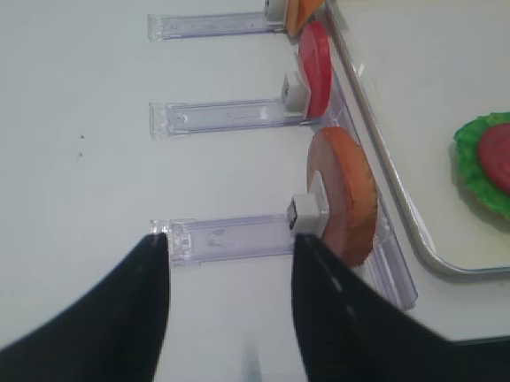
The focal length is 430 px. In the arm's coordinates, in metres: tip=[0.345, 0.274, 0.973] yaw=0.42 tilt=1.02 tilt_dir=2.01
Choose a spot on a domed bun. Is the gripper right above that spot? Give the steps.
Domed bun: at (346, 191)
Where the gripper would land: (237, 380)
Error right in the image ~ 0.067 m
Error up in the image ~ 0.085 m
Image right, in the arm's axes = (cos(yaw), sin(yaw)) = (cos(0.42), sin(0.42)) = (0.913, 0.408)
Image up, in the arm's axes = (-sin(yaw), cos(yaw)) = (-0.408, 0.913)
Move = error right * image right + error up * image up = 0.067 * (0.913, 0.408) + 0.085 * (-0.408, 0.913) = (0.026, 0.105) m
Target = tip + move = (0.345, 0.274) + (0.026, 0.105) = (0.371, 0.379) m
Length of the move = sqrt(0.026**2 + 0.105**2) = 0.108 m
Lined up (within 0.02 m)? 0.108 >= 0.02, so no
